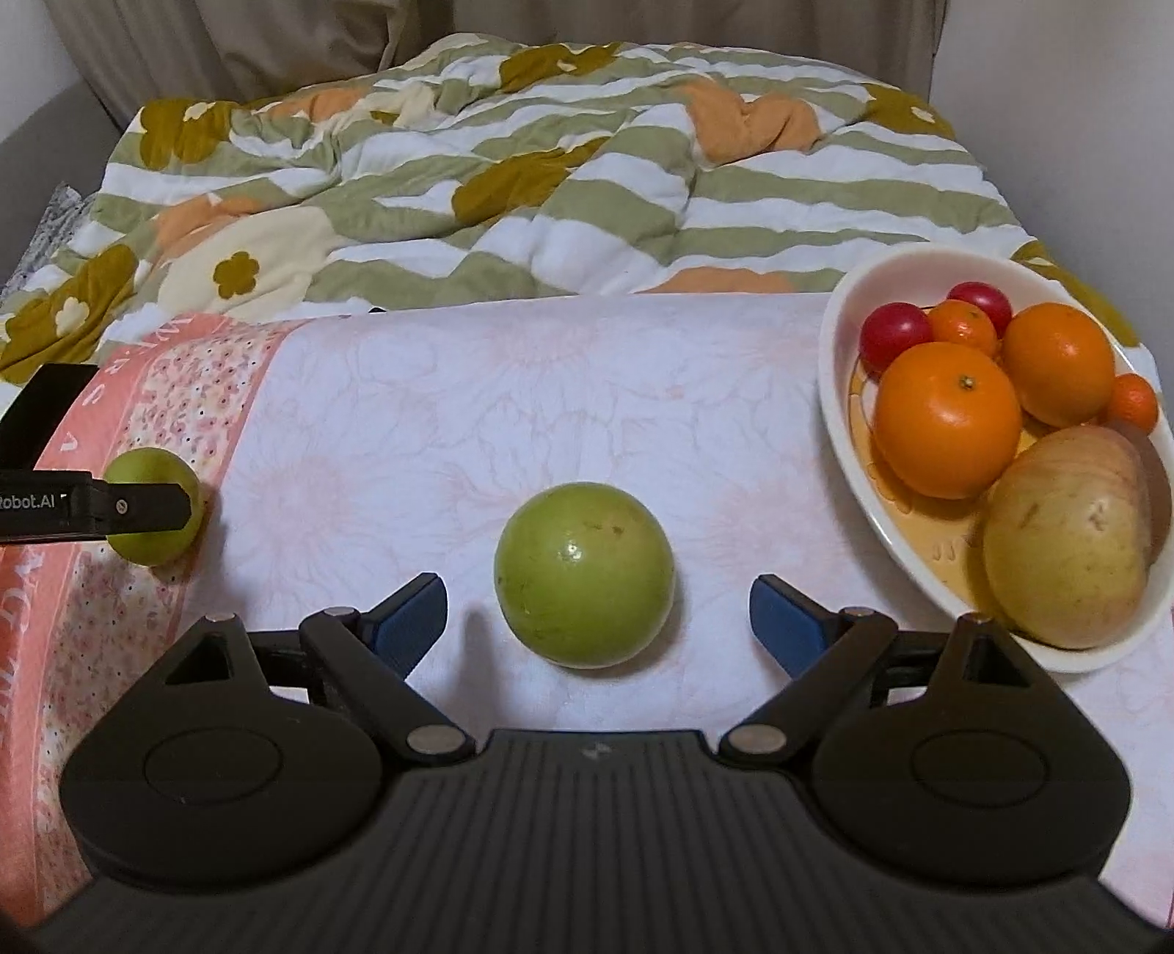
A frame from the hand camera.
### Using the usual image convention with the origin at the top-left corner, which has a greater row index: the red cherry tomato near 899,326 or the green apple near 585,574?
the green apple

### If the green apple and the red cherry tomato near 899,326 are sorted by x with reverse=False, which ends up last, the red cherry tomato near 899,326 or the green apple?
the red cherry tomato

### If the photo is flipped horizontally, on which side of the green apple would the red cherry tomato near 899,326 appear: left or right?
left

